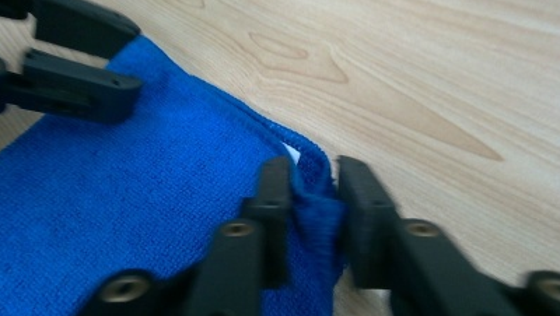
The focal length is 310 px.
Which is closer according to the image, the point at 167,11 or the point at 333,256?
the point at 333,256

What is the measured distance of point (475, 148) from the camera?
12.3 centimetres

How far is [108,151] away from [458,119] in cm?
14.7

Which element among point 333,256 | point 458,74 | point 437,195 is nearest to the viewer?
point 333,256

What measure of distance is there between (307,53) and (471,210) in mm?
103

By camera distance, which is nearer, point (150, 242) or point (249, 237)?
point (249, 237)

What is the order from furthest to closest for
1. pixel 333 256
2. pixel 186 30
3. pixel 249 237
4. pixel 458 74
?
pixel 186 30
pixel 458 74
pixel 333 256
pixel 249 237

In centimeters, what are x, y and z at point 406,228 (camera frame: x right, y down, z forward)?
(2.8, 1.6, 6.7)

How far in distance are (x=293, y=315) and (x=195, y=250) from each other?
0.04 meters

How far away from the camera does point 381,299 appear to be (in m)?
0.10

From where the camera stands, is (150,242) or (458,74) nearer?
(150,242)

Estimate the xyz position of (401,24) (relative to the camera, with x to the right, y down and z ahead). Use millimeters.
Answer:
(63, -69, 157)

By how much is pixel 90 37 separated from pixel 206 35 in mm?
56

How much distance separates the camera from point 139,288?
5.5cm

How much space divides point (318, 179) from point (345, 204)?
0.02m

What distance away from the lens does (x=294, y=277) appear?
3.43 inches

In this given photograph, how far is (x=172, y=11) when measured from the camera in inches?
7.17

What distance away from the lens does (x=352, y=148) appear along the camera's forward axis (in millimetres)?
130

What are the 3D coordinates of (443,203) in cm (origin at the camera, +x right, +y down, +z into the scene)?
(6.3, 1.8, 11.5)

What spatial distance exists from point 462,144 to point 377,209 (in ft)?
0.26

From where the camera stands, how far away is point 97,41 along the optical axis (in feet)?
0.50

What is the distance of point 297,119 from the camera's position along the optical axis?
0.456 ft

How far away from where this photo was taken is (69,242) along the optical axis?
101 mm
